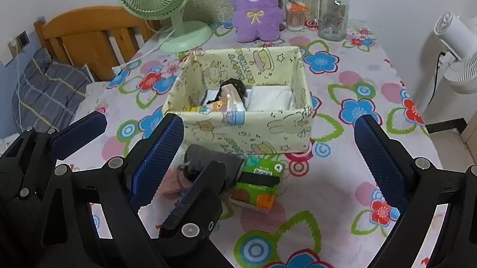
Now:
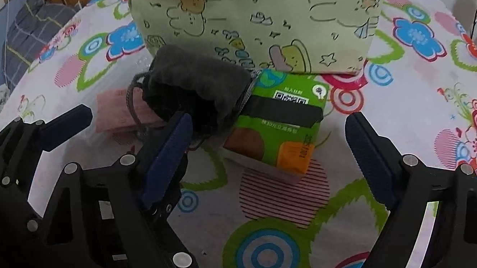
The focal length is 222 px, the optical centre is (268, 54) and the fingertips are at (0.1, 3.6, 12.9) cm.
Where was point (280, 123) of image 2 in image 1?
[257, 185]
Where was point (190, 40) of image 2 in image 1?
[206, 142]
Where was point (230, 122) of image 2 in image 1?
[233, 185]
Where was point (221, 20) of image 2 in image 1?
[222, 134]
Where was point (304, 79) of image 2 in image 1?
[270, 160]
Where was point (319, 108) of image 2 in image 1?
[277, 177]
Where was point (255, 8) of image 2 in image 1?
[240, 130]
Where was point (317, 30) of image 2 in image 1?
[275, 136]
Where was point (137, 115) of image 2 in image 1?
[181, 184]
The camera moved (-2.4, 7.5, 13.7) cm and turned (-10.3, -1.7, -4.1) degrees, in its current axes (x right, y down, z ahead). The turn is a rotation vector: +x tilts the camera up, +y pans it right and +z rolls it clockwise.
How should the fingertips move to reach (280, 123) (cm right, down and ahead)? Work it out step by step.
Same point in image 1: (257, 185)
Lens distortion: too large to triangulate
Depth by eye ~ 13.3 cm
Right of the camera ~ 0.7 cm
Down from the camera ~ 4.3 cm
From the fingertips = (right, down, depth) - fingertips = (0.7, 4.3, 13.3) - (0.1, 3.6, 12.9) = (0.6, 0.7, 0.4) cm
Between the fingers? yes
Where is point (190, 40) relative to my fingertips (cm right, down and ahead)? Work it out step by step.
Same point in image 1: (206, 142)
Lens distortion: too large to triangulate
Depth by eye ~ 16.8 cm
Right of the camera ~ -6.2 cm
Down from the camera ~ -1.2 cm
From the fingertips = (right, down, depth) - fingertips = (-6.2, -1.2, 16.8) - (0.1, 3.6, 12.9) = (-6.3, -4.8, 3.9) cm
Between the fingers? no
